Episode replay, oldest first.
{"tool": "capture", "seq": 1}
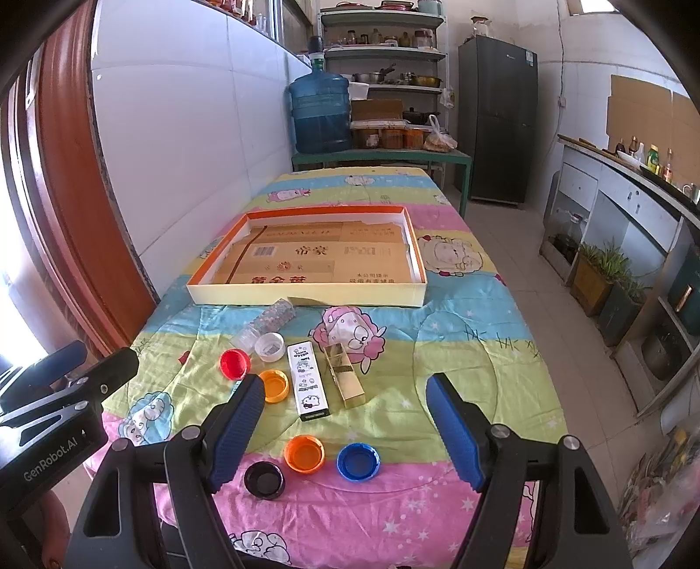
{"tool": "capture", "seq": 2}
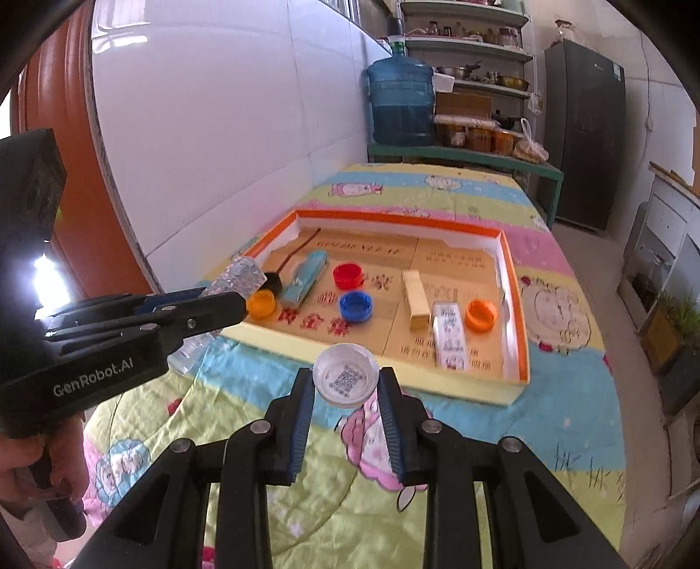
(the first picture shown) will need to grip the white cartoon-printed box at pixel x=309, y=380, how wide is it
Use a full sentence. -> The breadth of the white cartoon-printed box at pixel x=309, y=380 is about 25 millimetres.
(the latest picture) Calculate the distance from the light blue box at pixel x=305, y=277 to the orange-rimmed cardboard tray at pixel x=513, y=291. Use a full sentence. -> A string stretched from the light blue box at pixel x=305, y=277 to the orange-rimmed cardboard tray at pixel x=513, y=291 would measure 212 millimetres.
